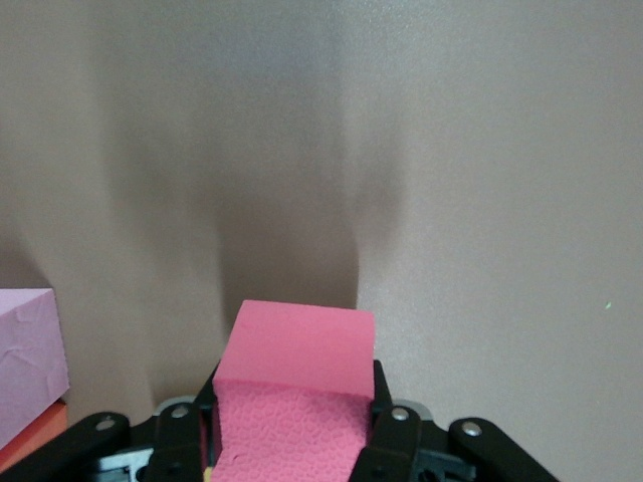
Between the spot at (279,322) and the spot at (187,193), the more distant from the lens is the spot at (187,193).
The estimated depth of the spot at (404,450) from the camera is 9.6cm.
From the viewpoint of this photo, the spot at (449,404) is 21.7cm away.
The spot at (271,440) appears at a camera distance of 13.9cm.
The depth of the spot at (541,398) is 21.5cm.
